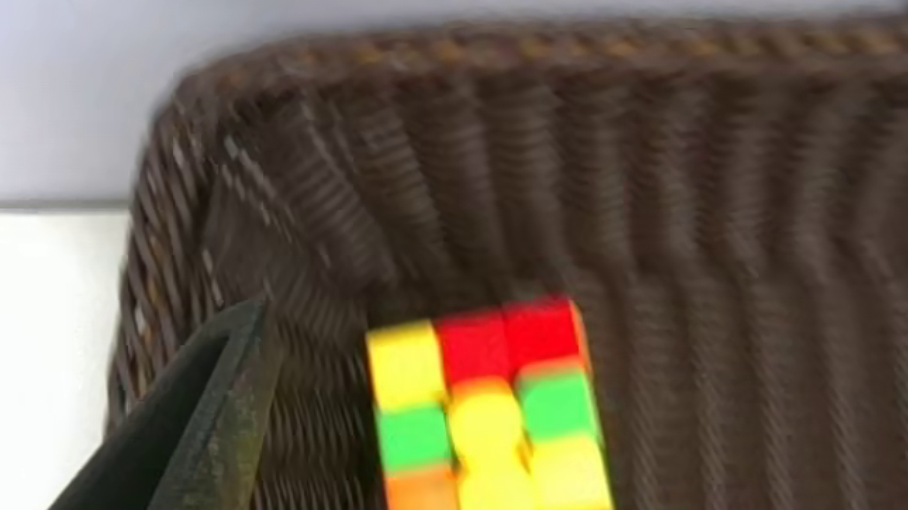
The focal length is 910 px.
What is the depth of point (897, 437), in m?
0.286
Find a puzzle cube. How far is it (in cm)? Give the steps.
Position in the image: (493, 459)
Endpoints: (379, 449), (595, 410)
Size in pixels = √((595 − 379)² + (449 − 410)²) = 219 px
True size ≈ 5.6 cm
Depth = focal length × true size / size in pixels = 910 × 5.6 / 219 = 23.3 cm
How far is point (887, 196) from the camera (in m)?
0.269
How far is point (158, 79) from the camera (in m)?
0.270
